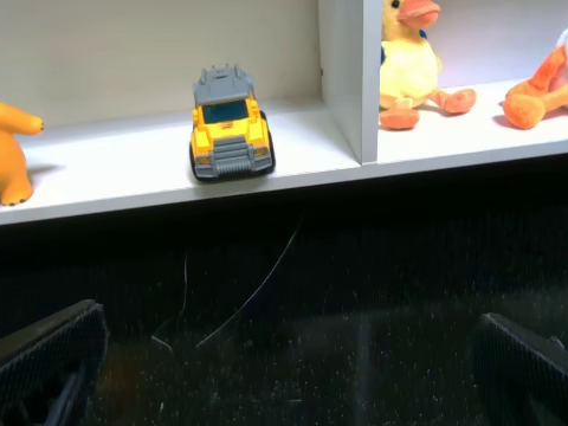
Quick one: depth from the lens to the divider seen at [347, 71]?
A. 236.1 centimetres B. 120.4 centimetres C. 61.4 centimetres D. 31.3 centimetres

D

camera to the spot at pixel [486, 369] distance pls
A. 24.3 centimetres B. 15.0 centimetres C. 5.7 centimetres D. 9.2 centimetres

D

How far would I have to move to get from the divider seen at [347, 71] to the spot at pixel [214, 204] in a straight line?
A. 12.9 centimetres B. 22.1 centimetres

B

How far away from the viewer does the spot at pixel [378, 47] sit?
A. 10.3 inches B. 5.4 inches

A

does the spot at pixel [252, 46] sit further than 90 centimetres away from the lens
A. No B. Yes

A

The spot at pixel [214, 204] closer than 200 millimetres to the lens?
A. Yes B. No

B

